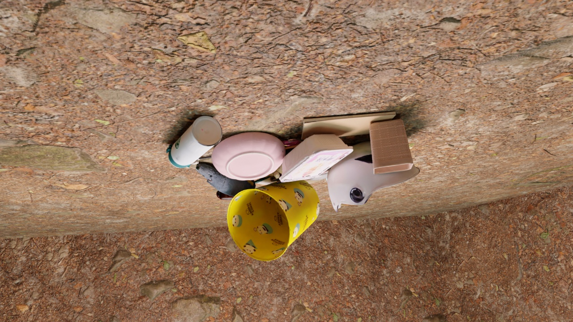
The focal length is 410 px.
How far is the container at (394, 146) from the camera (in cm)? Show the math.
Edges: (387, 120), (394, 172)
Real size ≈ 12.4 cm
Size in pixels = √((394 - 387)² + (172 - 120)²) = 52 px
Distance = focal length × real size / size in pixels = 410 × 12.4 / 52 = 97.8 cm
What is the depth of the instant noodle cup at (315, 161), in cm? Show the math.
Edges: (280, 181), (339, 137)
Real size ≈ 18.6 cm
Size in pixels = √((339 - 280)² + (181 - 137)²) = 74 px
Distance = focal length × real size / size in pixels = 410 × 18.6 / 74 = 103.1 cm
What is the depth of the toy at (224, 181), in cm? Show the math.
Edges: (197, 164), (254, 188)
Real size ≈ 20.4 cm
Size in pixels = √((254 - 197)² + (188 - 164)²) = 62 px
Distance = focal length × real size / size in pixels = 410 × 20.4 / 62 = 134.9 cm
